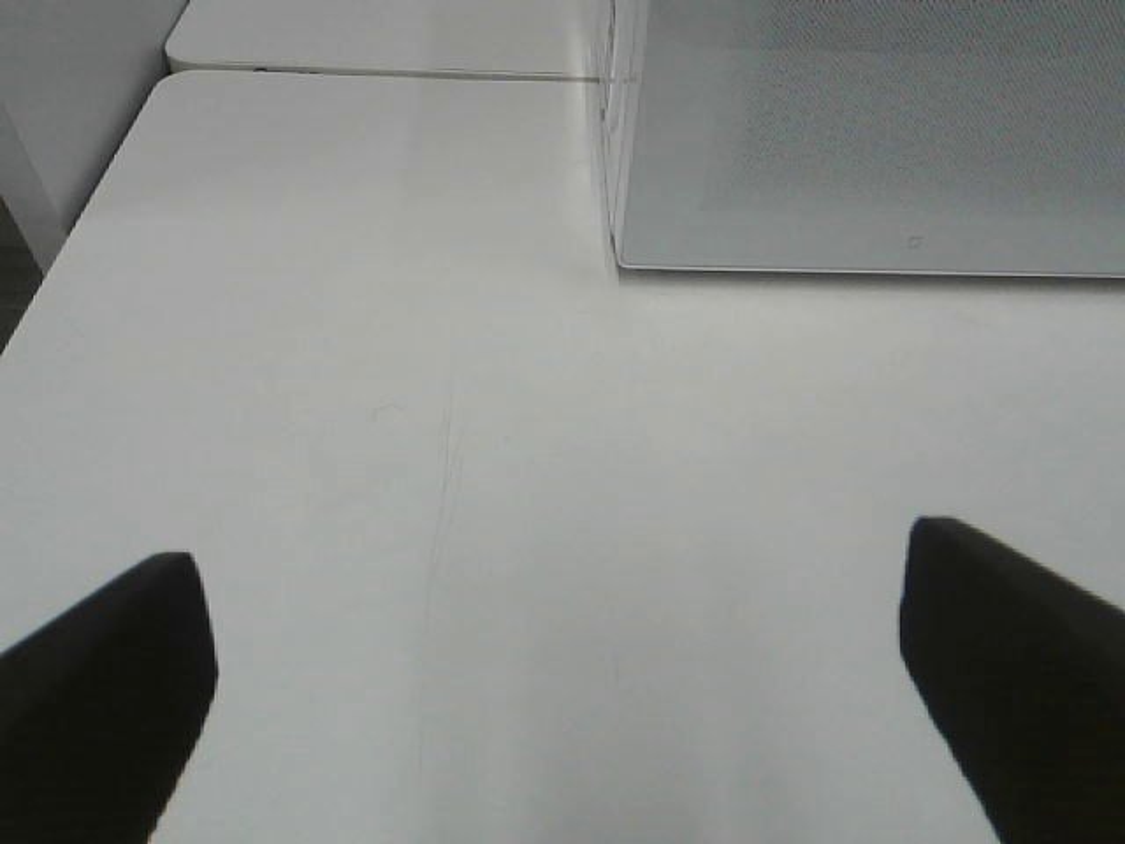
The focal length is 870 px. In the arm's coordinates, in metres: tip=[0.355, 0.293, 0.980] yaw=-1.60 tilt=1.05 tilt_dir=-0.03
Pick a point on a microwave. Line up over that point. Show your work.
Microwave: at (879, 143)
Where the gripper would land: below the picture
Offset right in the picture: about 0.175 m
Offset up in the picture: about 0.338 m
Picture right, in the arm's axes = (cos(yaw), sin(yaw)) = (cos(-1.60), sin(-1.60)) = (-0.029, -1.000)
Picture up, in the arm's axes = (-sin(yaw), cos(yaw)) = (1.000, -0.029)
Move = offset right * picture right + offset up * picture up = 0.175 * (-0.029, -1.000) + 0.338 * (1.000, -0.029) = (0.333, -0.185) m
New position = tip + move = (0.355, 0.293) + (0.333, -0.185) = (0.688, 0.108) m
Length of the move = sqrt(0.333^2 + (-0.185)^2) = 0.381 m
Lined up already (within 0.02 m)? 0.381 >= 0.02, so no
